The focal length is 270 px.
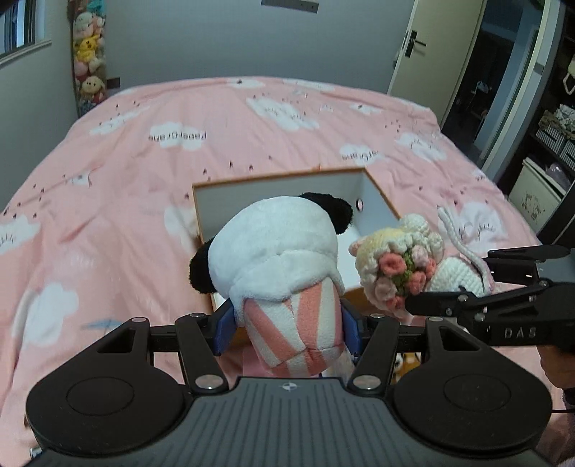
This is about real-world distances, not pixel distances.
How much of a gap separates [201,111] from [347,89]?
85.7 cm

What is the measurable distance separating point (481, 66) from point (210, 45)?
402.3 centimetres

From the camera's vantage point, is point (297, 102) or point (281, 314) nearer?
point (281, 314)

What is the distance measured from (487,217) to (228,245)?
62.6 cm

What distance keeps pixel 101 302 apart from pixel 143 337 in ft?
0.82

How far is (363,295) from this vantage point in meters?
0.32

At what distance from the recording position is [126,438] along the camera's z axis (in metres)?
0.04

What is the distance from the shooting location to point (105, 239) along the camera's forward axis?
344 mm

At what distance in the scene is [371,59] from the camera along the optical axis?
178.2 cm

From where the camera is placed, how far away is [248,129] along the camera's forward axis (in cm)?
69.0

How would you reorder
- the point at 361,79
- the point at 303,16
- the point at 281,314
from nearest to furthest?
the point at 281,314 → the point at 303,16 → the point at 361,79

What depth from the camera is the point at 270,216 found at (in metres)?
0.14

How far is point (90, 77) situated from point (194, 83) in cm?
119.1

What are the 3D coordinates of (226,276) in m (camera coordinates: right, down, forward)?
(-0.032, 0.019, 0.135)

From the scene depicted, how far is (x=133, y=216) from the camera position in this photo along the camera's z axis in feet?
1.32

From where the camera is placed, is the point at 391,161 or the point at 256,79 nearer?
the point at 391,161

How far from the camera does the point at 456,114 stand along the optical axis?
3.23 m

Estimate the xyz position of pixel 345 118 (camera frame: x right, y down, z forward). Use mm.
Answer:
(215, -469, 943)

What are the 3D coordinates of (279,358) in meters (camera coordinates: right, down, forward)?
(-0.005, 0.054, 0.115)

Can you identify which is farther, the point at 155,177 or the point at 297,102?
the point at 297,102

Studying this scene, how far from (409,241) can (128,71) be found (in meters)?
2.26

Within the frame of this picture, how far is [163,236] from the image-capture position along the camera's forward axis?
15.52 inches

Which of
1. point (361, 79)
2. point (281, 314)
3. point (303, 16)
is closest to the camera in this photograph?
point (281, 314)
